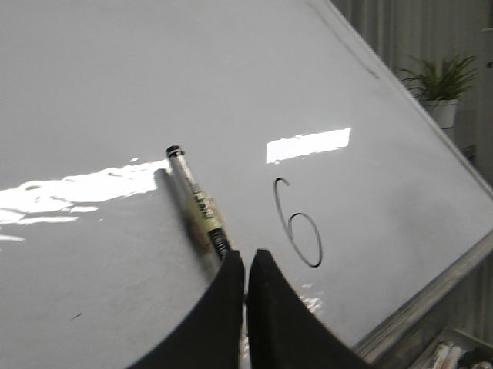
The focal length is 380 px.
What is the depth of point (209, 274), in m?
0.288
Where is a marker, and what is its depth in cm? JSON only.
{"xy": [204, 217], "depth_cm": 28.6}
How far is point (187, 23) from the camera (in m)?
0.460
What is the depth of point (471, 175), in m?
0.607
